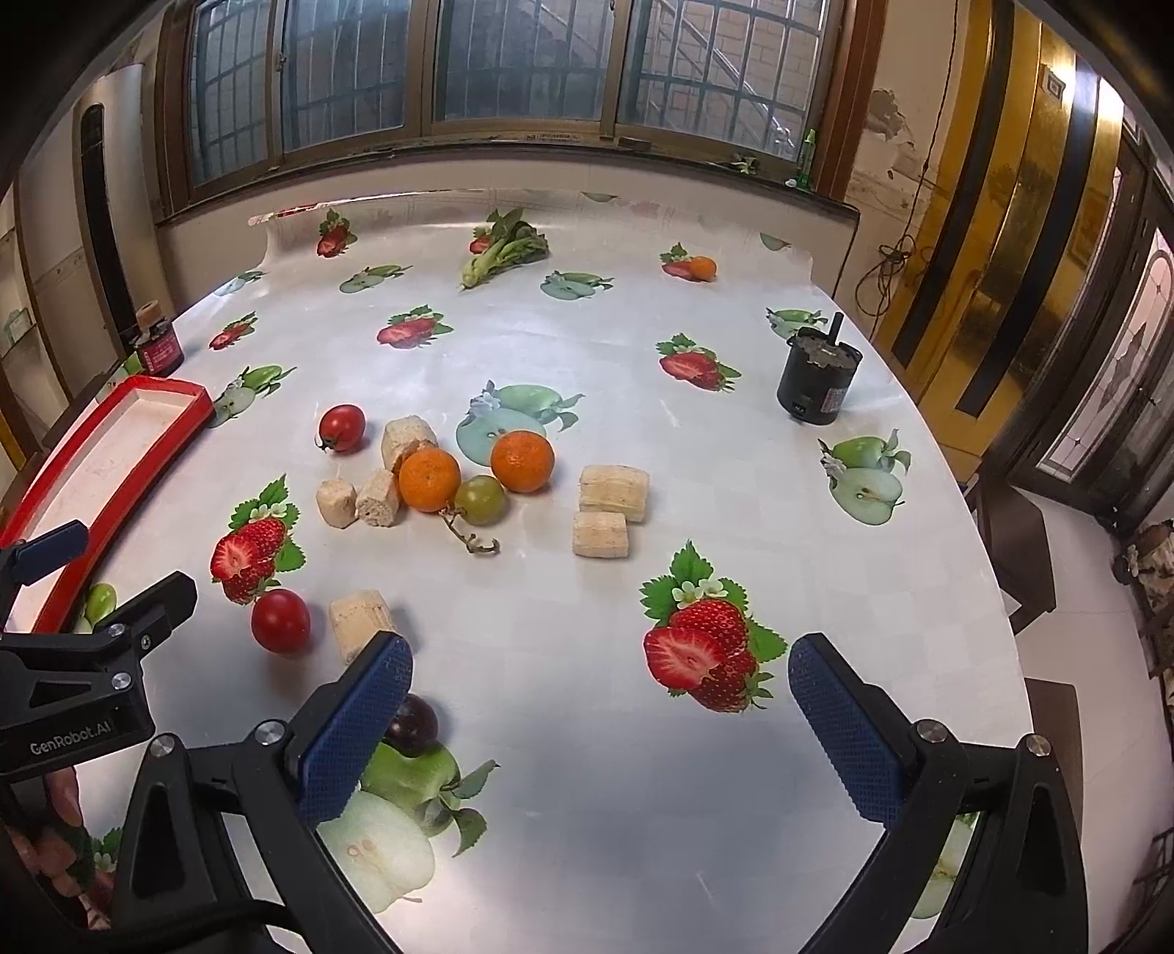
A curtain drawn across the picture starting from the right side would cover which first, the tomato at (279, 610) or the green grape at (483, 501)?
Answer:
the green grape
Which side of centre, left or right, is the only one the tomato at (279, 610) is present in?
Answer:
left
